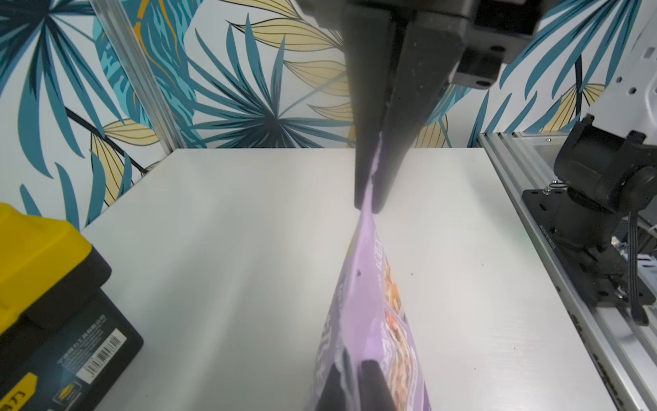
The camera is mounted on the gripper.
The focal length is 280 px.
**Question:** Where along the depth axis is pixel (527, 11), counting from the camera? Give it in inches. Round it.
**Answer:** Approx. 4in

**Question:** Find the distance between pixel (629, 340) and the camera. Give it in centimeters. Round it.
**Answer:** Approx. 25cm

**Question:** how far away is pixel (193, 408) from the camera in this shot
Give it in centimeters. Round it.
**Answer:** Approx. 27cm

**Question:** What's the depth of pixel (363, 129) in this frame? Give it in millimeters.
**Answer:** Approx. 121mm

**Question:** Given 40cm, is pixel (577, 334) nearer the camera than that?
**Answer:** Yes

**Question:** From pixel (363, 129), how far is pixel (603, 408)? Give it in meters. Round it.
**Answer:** Approx. 0.32m

